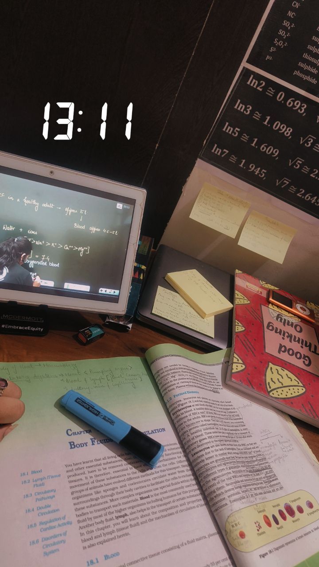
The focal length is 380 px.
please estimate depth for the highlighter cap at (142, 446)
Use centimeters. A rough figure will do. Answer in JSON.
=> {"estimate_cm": 35}
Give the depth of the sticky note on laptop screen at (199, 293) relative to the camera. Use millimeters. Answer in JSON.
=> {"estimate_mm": 536}
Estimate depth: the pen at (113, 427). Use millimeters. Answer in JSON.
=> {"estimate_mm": 353}
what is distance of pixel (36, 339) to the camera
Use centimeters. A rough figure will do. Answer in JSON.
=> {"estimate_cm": 42}
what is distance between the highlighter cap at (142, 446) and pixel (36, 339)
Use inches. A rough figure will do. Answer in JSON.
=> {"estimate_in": 7}
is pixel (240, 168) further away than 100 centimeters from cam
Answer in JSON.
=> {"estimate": false}
